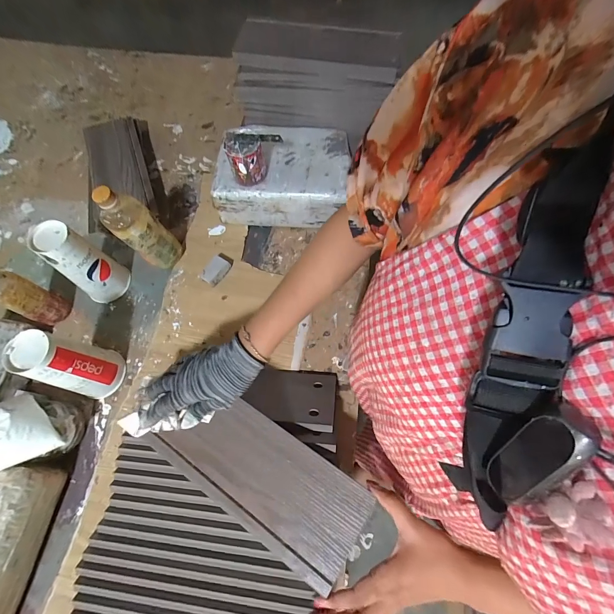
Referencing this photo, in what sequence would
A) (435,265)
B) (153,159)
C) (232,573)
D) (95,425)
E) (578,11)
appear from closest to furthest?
(578,11) < (435,265) < (232,573) < (95,425) < (153,159)

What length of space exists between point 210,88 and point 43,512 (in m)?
1.104

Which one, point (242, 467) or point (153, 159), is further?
point (153, 159)

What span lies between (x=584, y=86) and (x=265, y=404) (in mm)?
430

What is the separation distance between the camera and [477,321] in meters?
0.187

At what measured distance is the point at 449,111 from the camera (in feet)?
0.681

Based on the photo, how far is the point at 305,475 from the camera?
39.0 centimetres

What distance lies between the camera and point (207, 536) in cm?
39.0

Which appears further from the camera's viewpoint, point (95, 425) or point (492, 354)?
point (95, 425)

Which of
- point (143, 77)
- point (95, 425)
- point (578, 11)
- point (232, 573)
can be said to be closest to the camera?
point (578, 11)

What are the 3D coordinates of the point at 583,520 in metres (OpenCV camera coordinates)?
(0.128, 0.099, 0.145)

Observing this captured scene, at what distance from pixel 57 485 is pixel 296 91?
0.825 m

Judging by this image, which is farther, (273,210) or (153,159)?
(153,159)

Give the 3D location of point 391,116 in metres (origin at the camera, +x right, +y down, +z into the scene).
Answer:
(0.080, -0.180, 0.294)

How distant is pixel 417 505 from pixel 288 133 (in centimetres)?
69.9

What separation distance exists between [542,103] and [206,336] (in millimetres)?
562

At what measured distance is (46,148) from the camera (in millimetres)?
822

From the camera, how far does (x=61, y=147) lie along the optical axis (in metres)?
0.821

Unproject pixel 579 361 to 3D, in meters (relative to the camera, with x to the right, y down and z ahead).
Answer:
(0.131, 0.026, 0.150)

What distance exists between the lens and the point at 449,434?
0.700ft

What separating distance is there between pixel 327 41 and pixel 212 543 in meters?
0.918

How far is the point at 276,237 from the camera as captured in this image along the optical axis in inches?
27.52

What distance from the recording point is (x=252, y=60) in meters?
0.598
